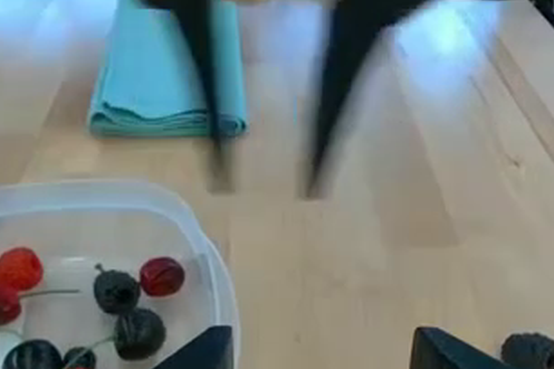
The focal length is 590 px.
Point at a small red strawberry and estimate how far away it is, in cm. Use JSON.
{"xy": [17, 268], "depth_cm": 30.5}
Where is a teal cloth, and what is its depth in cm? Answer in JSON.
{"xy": [145, 100], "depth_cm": 43.0}
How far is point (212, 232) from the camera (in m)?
0.357
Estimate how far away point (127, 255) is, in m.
0.339
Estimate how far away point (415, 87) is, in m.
0.498
